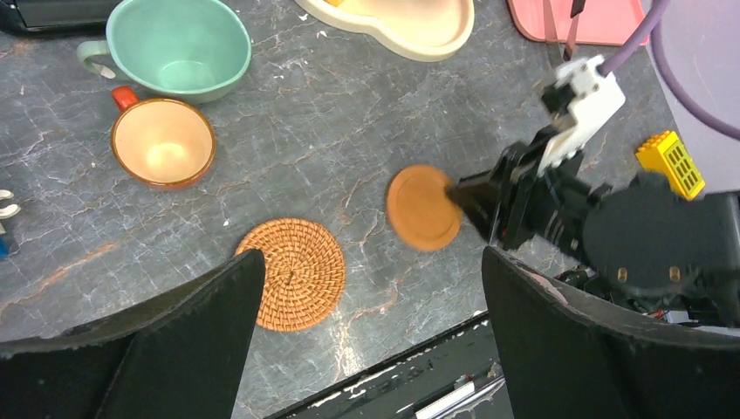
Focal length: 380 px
- Suppose the image is mirrored across its vertical midline. Is the teal cup then right or left of centre?
- Right
- From the camera's view, to sweep the teal cup away from the gripper, do you sweep to the left?
- Yes
